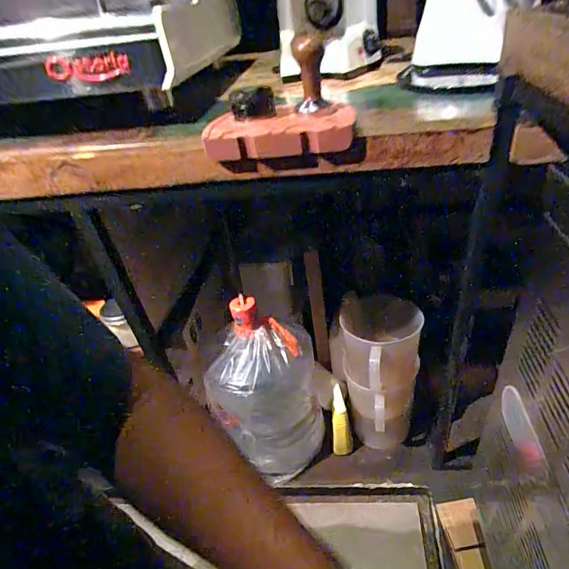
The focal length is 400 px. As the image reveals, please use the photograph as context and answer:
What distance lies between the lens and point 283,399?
89.5cm

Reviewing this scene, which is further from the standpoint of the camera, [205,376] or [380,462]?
[380,462]

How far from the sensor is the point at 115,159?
1.954ft

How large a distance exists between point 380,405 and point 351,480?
25.2cm

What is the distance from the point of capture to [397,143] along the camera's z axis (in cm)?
54.1

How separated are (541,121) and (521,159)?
0.049 m

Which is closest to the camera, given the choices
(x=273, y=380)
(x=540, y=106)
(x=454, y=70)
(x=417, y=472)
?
(x=540, y=106)

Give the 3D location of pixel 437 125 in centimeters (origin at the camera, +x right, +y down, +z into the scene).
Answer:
(20.0, -20.1, 51.9)

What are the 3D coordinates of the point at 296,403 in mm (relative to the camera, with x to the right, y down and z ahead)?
(32, 284, 915)

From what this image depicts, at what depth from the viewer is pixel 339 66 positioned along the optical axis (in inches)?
30.55

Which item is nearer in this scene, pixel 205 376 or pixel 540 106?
pixel 540 106

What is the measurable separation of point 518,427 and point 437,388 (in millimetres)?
208

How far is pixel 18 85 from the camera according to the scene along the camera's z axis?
0.619m

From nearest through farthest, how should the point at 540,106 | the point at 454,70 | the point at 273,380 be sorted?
the point at 540,106, the point at 454,70, the point at 273,380

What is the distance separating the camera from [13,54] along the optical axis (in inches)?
22.25

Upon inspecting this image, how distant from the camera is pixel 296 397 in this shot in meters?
0.907

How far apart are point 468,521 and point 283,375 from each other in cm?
56.5

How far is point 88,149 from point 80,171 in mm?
43

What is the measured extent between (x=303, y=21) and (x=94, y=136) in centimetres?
50.5

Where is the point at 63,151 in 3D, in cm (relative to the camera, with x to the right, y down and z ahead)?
(-29.6, -17.6, 60.2)

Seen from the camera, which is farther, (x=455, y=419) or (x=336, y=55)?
(x=455, y=419)

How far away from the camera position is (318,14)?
2.666ft

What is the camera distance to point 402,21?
109.7 centimetres
